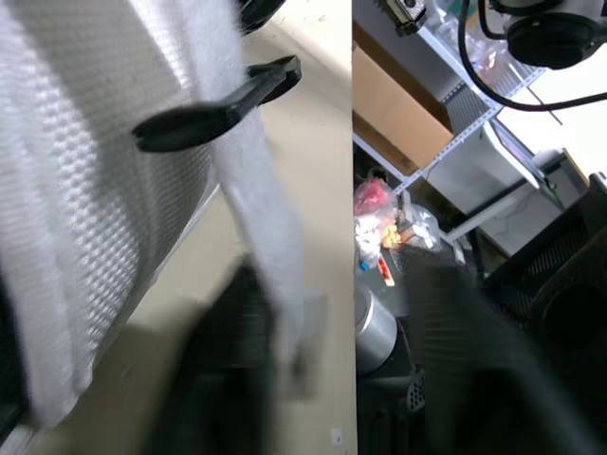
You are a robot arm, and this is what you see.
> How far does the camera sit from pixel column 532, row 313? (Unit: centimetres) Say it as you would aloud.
Seventeen centimetres
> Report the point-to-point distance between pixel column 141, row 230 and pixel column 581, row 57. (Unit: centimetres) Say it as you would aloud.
Thirty-three centimetres
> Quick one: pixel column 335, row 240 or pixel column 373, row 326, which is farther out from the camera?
Pixel column 373, row 326
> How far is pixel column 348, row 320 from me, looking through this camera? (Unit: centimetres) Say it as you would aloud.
Fifteen centimetres
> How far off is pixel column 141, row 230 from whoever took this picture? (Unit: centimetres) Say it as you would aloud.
Seven centimetres
